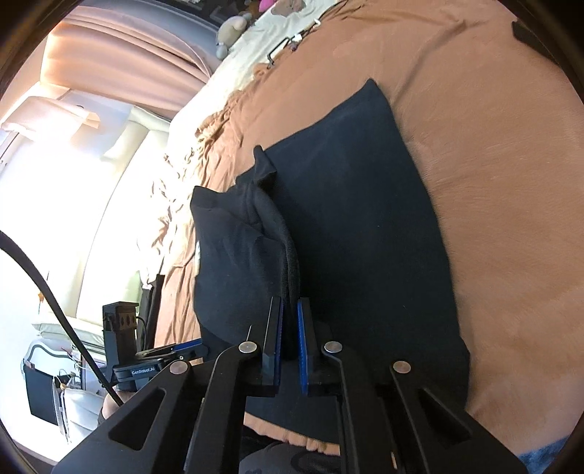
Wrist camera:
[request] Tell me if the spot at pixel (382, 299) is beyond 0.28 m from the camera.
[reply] no
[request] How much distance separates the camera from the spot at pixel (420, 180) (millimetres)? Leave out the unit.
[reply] 167
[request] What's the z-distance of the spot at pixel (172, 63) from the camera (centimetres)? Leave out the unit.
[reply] 96
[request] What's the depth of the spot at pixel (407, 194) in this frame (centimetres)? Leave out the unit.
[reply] 17
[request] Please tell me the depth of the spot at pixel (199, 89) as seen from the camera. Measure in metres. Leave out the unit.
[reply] 1.17
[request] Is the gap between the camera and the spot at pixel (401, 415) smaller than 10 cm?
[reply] yes
